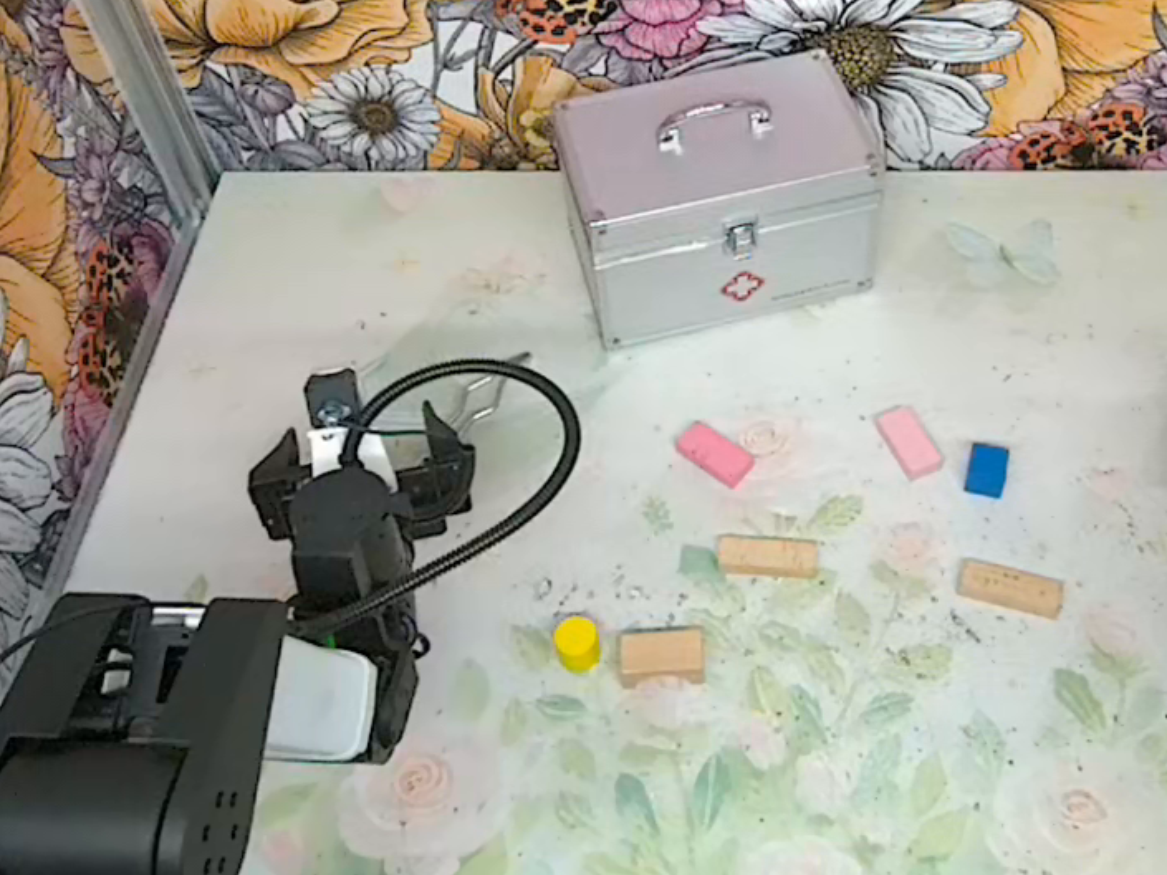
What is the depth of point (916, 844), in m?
0.844
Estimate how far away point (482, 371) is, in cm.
80.3
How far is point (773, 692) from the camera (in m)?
0.907
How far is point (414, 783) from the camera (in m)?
0.862
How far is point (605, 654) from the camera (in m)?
0.921
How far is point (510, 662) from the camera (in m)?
0.919
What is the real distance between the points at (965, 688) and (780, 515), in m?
0.194
